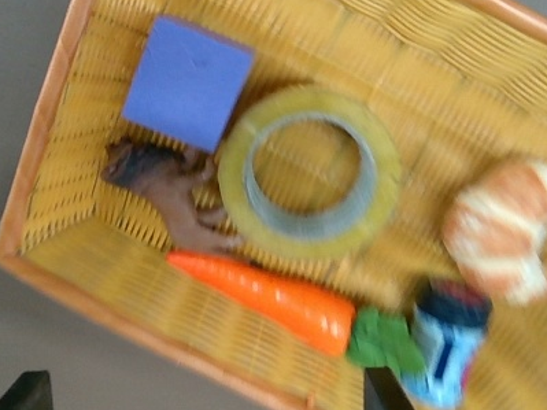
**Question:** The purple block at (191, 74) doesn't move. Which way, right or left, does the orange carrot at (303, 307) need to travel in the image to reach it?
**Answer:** Left

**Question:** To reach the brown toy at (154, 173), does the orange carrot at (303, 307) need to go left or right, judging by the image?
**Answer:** Left

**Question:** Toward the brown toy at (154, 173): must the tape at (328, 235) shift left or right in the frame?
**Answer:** Left

